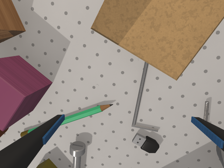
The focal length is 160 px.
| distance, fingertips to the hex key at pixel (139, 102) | 2.0 in |
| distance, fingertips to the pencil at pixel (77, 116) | 3.1 in |
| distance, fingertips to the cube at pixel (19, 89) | 3.9 in |
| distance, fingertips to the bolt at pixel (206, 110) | 3.7 in |
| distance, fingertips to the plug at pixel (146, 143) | 2.8 in |
